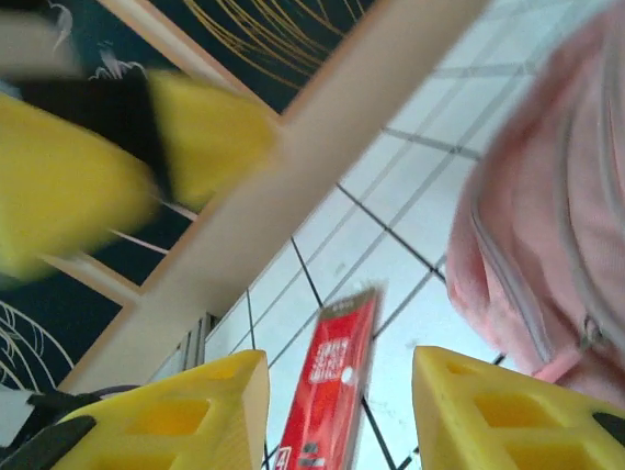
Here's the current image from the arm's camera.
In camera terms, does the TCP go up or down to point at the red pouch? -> down
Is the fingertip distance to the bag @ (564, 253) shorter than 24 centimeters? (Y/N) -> Y
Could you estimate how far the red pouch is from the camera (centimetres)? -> 30.6
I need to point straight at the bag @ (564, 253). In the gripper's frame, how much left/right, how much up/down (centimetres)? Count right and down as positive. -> (9.4, 2.1)
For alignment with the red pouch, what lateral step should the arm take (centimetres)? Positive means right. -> -0.7
